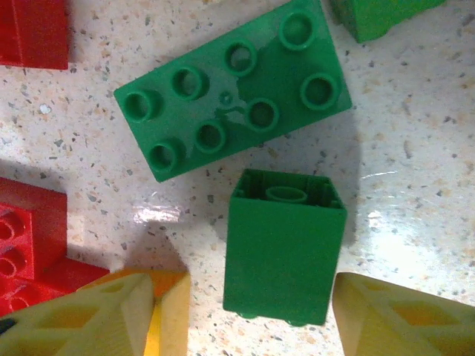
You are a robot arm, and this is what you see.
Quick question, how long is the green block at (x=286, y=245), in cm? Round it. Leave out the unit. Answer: 5
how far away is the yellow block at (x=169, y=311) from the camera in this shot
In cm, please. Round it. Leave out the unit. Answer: 11
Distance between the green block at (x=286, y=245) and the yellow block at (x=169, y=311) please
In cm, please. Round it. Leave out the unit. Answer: 6
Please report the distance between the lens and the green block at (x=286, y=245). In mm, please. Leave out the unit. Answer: 82
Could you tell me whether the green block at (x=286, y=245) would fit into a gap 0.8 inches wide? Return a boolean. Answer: false
